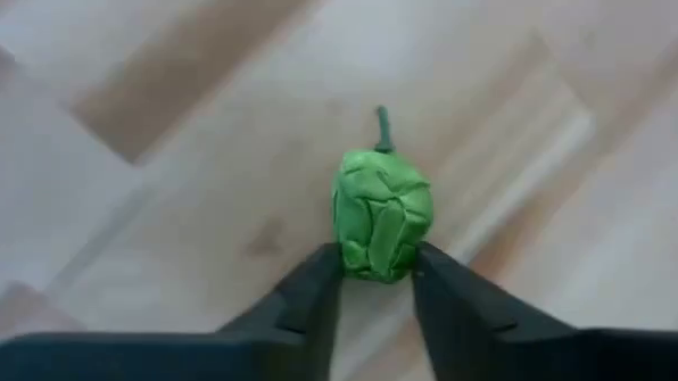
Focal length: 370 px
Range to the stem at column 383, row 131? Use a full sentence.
The distance between the camera and the stem at column 383, row 131 comes out to 106 mm.
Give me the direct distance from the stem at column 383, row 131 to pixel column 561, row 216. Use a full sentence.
A string stretched from the stem at column 383, row 131 to pixel column 561, row 216 would measure 71 mm.
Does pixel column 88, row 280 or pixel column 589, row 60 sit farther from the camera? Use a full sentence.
Of pixel column 88, row 280 and pixel column 589, row 60, the more distant from the viewpoint is pixel column 589, row 60.
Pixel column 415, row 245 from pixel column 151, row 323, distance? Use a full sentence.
The segment joining pixel column 415, row 245 and pixel column 151, row 323 has a length of 76 mm.
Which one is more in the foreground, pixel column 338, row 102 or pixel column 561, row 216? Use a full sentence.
In the depth comparison of pixel column 338, row 102 and pixel column 561, row 216, the closer one is pixel column 338, row 102.
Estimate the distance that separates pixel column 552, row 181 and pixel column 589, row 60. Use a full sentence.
The actual distance between pixel column 552, row 181 and pixel column 589, row 60 is close to 40 mm.
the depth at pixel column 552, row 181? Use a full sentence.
The distance between the lens and pixel column 552, row 181 is 122 mm.
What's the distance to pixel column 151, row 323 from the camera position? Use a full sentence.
Seen from the camera, pixel column 151, row 323 lies at a depth of 101 mm.
